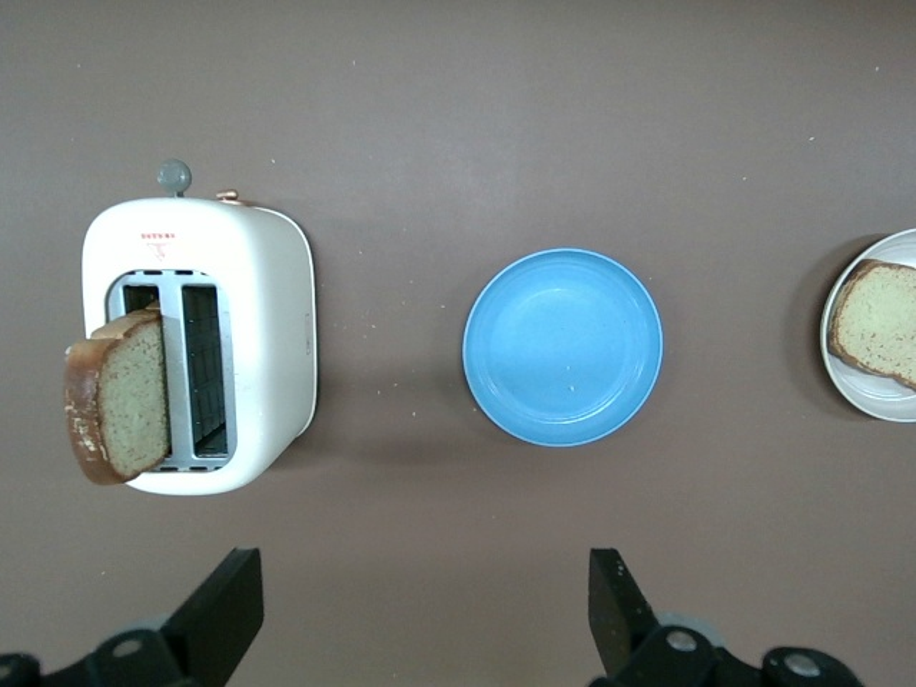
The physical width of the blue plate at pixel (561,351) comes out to 19.8 cm.
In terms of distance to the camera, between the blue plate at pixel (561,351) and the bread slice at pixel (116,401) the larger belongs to the blue plate.
